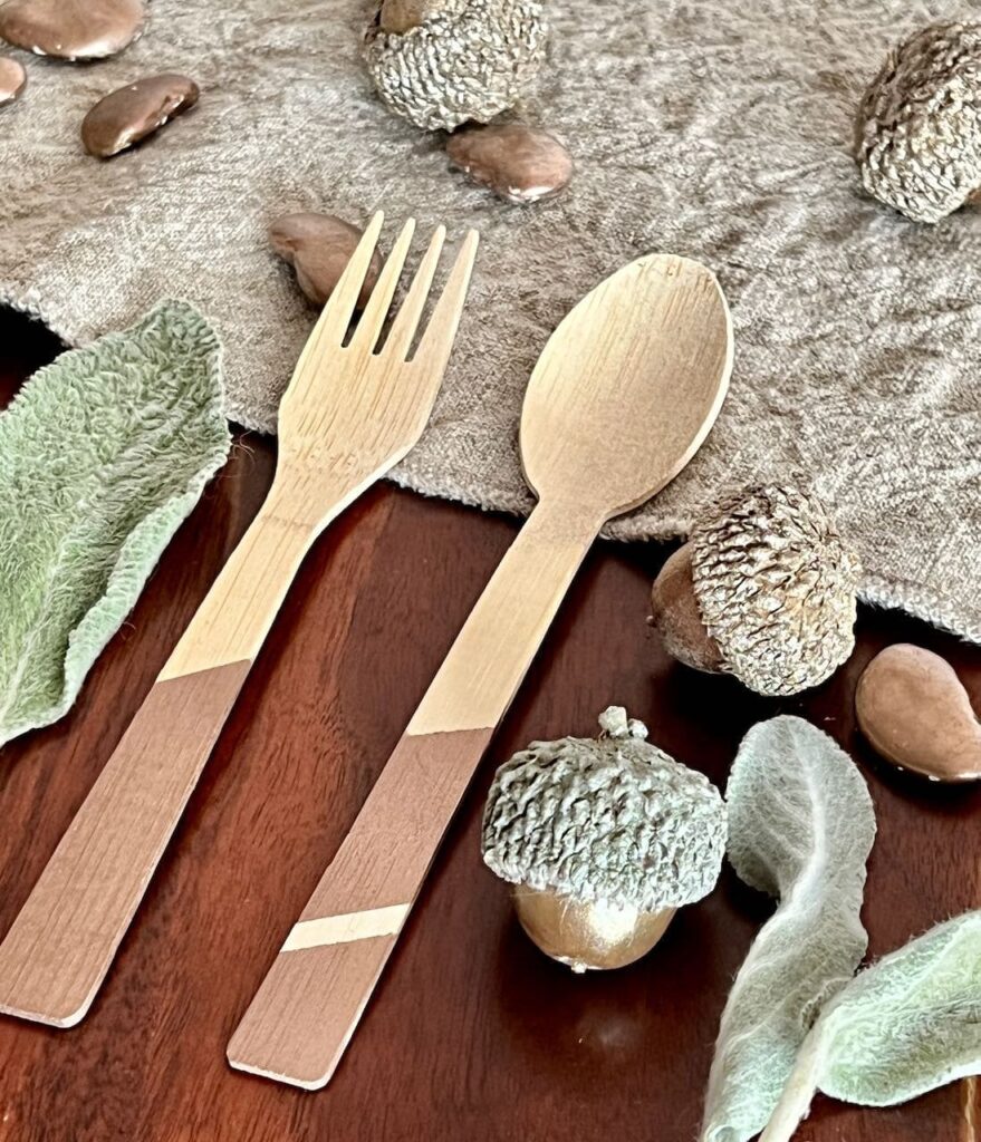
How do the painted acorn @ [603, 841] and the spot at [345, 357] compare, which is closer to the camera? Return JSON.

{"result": "painted acorn @ [603, 841]"}

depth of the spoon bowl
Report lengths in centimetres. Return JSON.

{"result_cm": 38.7}

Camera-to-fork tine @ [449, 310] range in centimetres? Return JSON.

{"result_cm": 40.2}

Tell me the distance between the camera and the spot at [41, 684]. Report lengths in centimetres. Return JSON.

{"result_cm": 34.4}

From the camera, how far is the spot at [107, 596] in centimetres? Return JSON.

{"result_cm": 34.8}

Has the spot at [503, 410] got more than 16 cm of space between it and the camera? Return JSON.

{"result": true}

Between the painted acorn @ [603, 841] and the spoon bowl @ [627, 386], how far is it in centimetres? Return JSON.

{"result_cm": 11.0}

